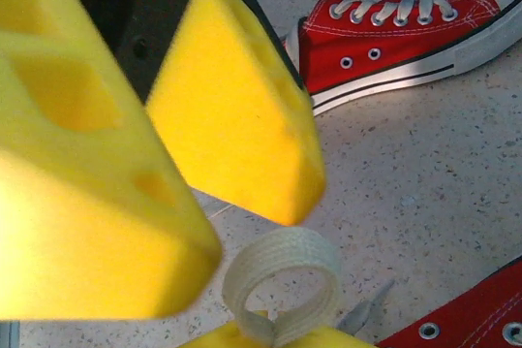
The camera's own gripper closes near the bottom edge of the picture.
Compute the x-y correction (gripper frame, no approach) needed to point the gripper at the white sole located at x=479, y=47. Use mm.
136 mm right / 48 mm up.
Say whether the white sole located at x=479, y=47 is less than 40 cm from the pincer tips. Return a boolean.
True
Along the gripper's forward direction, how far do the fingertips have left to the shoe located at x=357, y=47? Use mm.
Approximately 206 mm.
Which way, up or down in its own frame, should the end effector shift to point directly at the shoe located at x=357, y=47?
Up.
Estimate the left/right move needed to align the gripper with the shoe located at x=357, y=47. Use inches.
2.3 in right.
